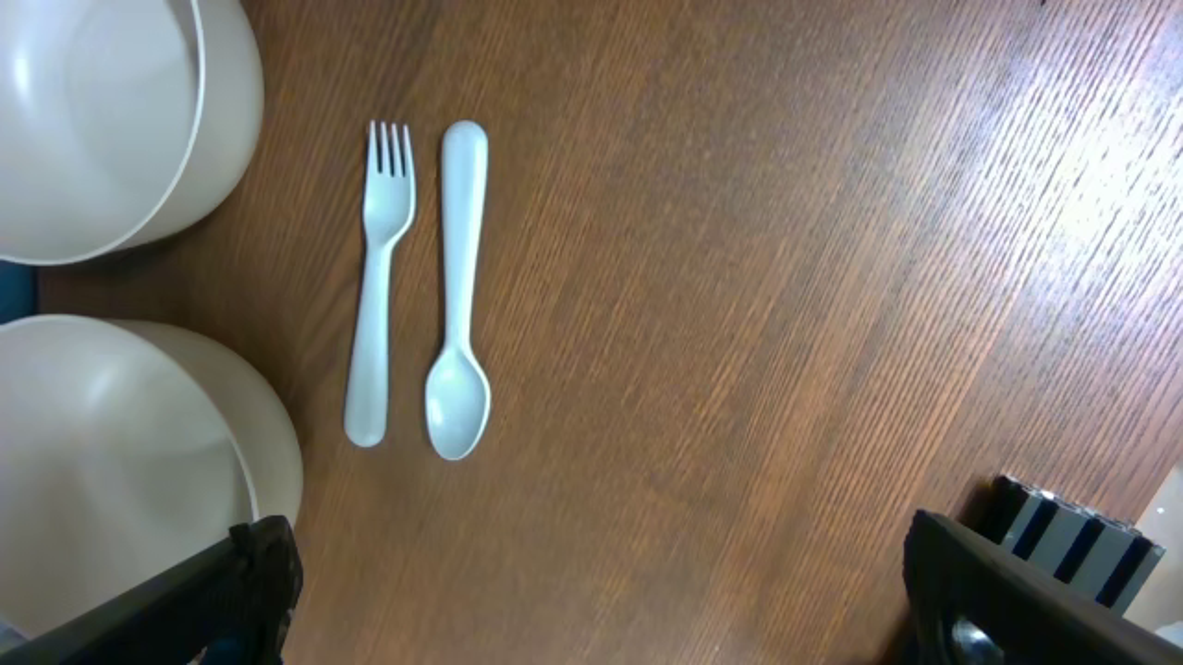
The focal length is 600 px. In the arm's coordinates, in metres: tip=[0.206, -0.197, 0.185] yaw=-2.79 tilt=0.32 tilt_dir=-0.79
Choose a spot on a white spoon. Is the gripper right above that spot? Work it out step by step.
White spoon: at (457, 385)
Where the gripper would land: (643, 346)
Error right in the picture ≈ -0.091 m
Error up in the picture ≈ -0.021 m
Picture right, in the arm's axes = (cos(yaw), sin(yaw)) = (cos(-2.79), sin(-2.79)) = (-0.939, -0.344)
Picture up, in the arm's axes = (-sin(yaw), cos(yaw)) = (0.344, -0.939)
Move = error right × picture right + error up × picture up = -0.091 × (-0.939, -0.344) + (-0.021) × (0.344, -0.939) = (0.078, 0.051) m
New position = tip + move = (0.206, -0.197) + (0.078, 0.051) = (0.284, -0.146) m
Length of the move = √(0.078² + 0.051²) = 0.093 m
Lined up (within 0.02 m)? 0.093 ≥ 0.02, so no
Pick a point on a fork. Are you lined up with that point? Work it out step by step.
Fork: at (389, 209)
Where the gripper would land: (643, 346)
Error right in the picture ≈ -0.123 m
Error up in the picture ≈ 0.064 m
Picture right, in the arm's axes = (cos(yaw), sin(yaw)) = (cos(-2.79), sin(-2.79)) = (-0.939, -0.344)
Picture up, in the arm's axes = (-sin(yaw), cos(yaw)) = (0.344, -0.939)
Move = error right × picture right + error up × picture up = -0.123 × (-0.939, -0.344) + 0.064 × (0.344, -0.939) = (0.138, -0.018) m
New position = tip + move = (0.206, -0.197) + (0.138, -0.018) = (0.344, -0.215) m
Length of the move = √(0.138² + (-0.018)²) = 0.139 m
Lined up (within 0.02 m)? 0.139 ≥ 0.02, so no
